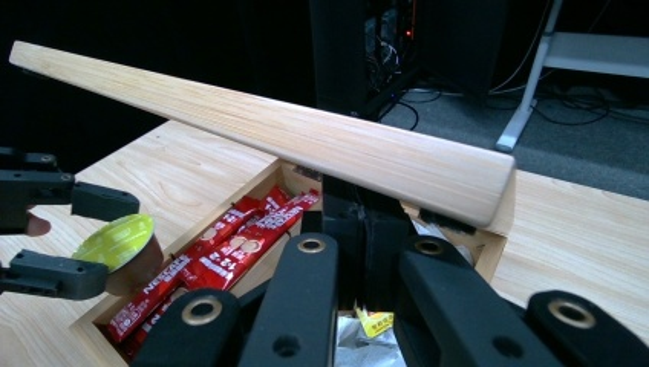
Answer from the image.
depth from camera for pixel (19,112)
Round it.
Somewhere near 0.84 metres.
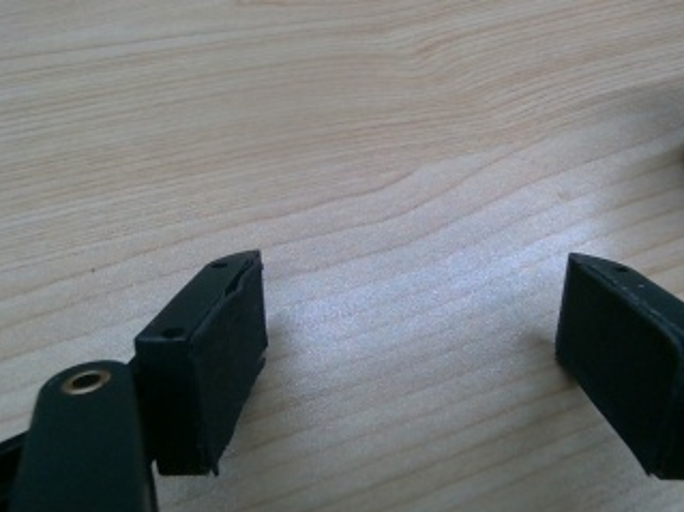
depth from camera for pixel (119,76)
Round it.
Somewhere near 0.16 metres.
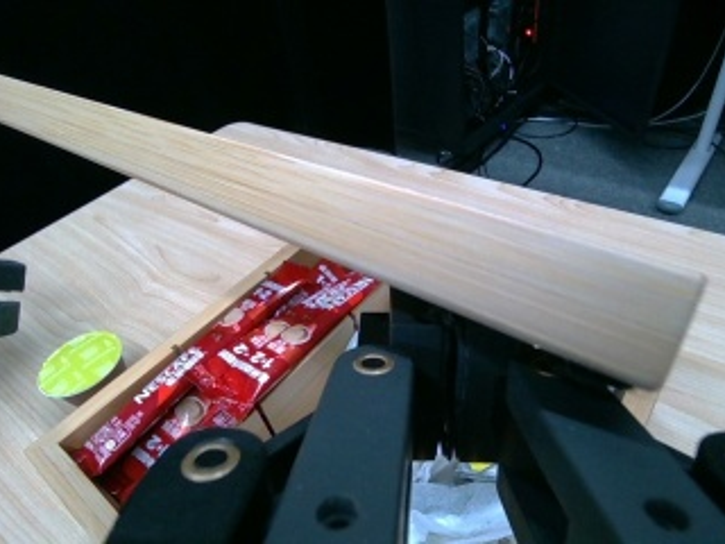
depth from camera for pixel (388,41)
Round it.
Somewhere near 1.46 metres.
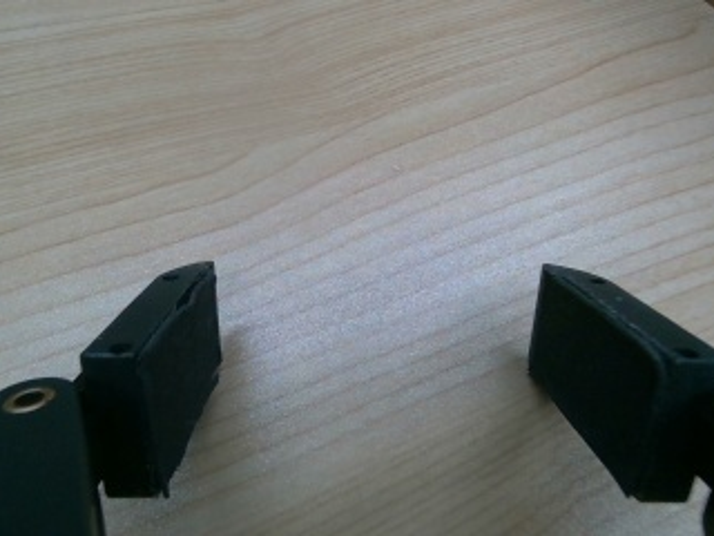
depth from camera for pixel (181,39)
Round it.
Somewhere near 0.16 metres.
